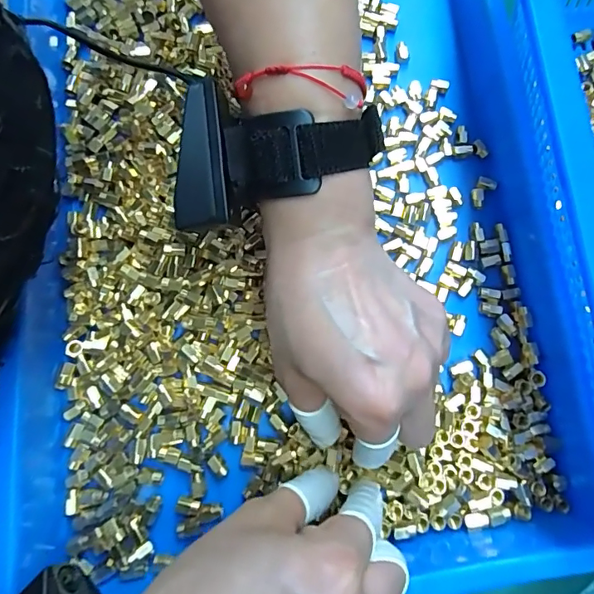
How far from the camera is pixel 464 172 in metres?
0.269

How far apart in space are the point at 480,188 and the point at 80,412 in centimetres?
26.1

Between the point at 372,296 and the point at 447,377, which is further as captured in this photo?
the point at 447,377

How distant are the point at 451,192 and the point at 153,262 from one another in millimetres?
181

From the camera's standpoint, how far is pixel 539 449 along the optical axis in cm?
26.0

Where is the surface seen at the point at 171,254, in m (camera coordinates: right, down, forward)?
(-0.069, -0.028, 0.278)

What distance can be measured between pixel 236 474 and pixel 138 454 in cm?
5.2

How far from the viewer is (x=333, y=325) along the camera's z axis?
198 millimetres

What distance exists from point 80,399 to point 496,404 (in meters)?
0.228

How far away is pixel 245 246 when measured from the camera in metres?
0.280

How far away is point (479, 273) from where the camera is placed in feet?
0.865

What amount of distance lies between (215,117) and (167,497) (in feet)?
0.657

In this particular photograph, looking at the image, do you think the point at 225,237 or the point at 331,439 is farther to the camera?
the point at 225,237

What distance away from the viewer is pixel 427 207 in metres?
0.270

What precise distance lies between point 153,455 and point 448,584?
0.159 metres

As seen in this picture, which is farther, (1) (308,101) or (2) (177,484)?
(2) (177,484)

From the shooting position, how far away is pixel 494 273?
0.867 feet

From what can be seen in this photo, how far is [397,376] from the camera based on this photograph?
19.5 cm

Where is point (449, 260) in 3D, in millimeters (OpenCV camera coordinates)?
(92, -23, 267)

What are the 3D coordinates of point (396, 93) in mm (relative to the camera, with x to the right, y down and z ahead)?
(65, -132, 272)

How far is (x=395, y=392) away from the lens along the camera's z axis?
0.195m

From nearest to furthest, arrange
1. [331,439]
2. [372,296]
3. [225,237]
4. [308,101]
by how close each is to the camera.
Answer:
[308,101]
[372,296]
[331,439]
[225,237]

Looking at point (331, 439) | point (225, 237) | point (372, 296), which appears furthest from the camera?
point (225, 237)
